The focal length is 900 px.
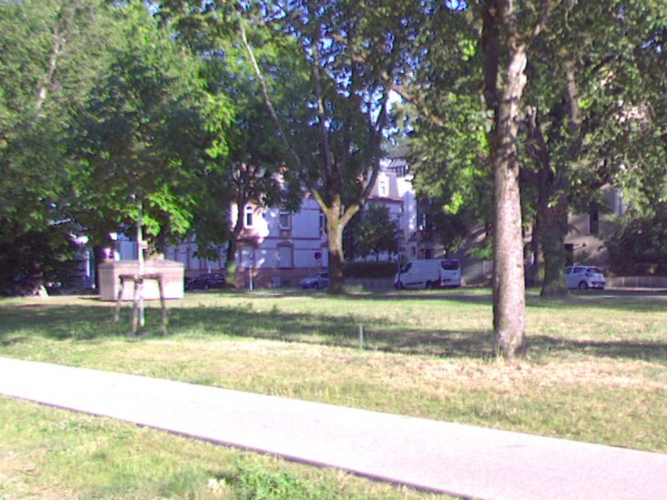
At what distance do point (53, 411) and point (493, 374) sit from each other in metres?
4.50

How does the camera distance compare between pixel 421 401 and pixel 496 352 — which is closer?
pixel 421 401

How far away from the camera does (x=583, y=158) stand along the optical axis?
42.3 feet

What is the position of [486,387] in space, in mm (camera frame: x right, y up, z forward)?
(1554, -1362, 9065)

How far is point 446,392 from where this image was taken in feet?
30.2

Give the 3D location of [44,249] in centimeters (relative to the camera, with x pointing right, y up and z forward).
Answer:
(-1566, -1, 5520)

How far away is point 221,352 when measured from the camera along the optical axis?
551 inches

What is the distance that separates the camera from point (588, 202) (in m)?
13.8

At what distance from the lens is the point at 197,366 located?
12748mm

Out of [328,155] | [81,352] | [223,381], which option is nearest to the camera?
[223,381]

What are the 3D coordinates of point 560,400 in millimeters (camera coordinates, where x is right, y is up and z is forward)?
(2057, -1333, 7967)

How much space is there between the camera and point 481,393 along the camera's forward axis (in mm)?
8798

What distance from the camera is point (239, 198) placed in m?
62.4

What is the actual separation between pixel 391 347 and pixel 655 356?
14.6 ft

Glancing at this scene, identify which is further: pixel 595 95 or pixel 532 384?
pixel 595 95

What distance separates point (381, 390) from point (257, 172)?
59.6 metres

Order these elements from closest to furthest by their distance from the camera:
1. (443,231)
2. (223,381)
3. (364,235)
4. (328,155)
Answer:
(223,381), (328,155), (443,231), (364,235)

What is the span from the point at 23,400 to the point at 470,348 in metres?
5.67

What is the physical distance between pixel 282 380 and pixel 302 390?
0.81 metres

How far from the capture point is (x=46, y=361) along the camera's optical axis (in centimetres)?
1540

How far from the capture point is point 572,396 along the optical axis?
809cm

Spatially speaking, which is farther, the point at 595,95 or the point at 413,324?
the point at 413,324

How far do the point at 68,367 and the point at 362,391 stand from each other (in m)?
6.22
